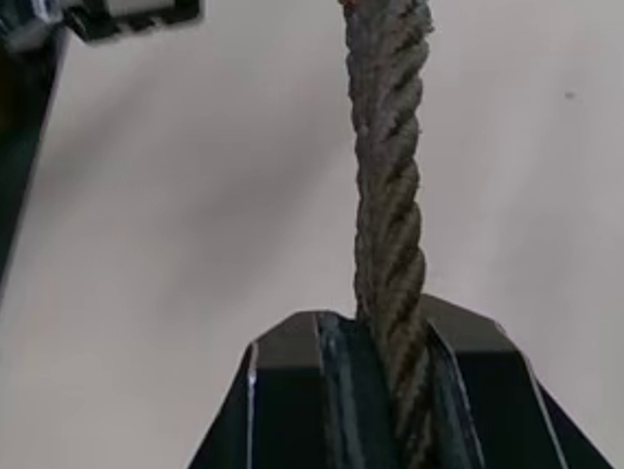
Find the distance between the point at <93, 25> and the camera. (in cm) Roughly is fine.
21 centimeters.
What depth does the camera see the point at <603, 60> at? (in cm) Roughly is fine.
32 centimeters.
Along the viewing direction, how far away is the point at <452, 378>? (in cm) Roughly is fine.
7 centimeters.
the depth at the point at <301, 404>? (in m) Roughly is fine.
0.07 meters.
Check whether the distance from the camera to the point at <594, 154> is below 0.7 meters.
Yes.
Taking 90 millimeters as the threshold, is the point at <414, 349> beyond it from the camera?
No.
